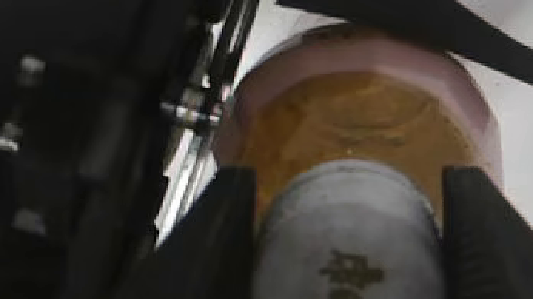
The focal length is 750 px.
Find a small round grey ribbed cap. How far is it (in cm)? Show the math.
Position in the image: (347, 276)
Opposite edges: (254, 275), (442, 275)
Apparent size = 442 − 254 = 188 px
True size ≈ 2.7 cm
Depth = focal length × true size / apparent size = 750 × 2.7 / 188 = 10.8 cm
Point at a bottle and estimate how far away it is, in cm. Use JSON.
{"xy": [350, 117], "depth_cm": 15.0}
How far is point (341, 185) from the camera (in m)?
0.111
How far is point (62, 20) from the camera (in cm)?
13.3
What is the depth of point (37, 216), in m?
0.138
